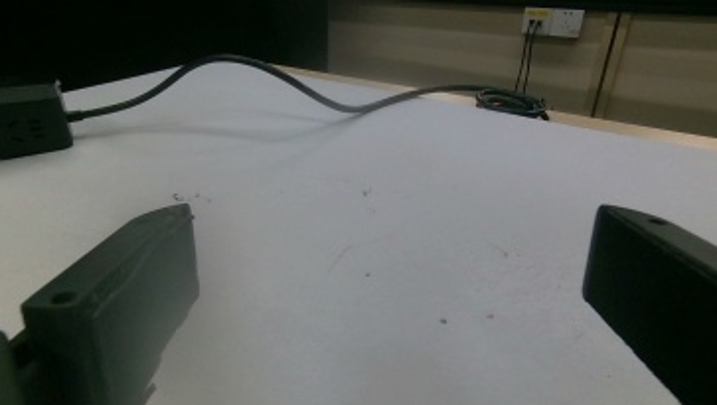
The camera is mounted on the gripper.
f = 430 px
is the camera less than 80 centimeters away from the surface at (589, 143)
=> Yes
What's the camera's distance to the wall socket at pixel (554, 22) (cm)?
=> Close to 132.6 centimeters.
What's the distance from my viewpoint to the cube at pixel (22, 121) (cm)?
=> About 33.9 centimeters from the camera.
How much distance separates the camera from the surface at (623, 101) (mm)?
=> 1344 millimeters from the camera.
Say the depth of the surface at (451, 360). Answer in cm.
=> Roughly 17.7 centimeters from the viewpoint.
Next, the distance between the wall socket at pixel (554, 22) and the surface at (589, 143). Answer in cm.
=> They're about 114.8 centimeters apart.
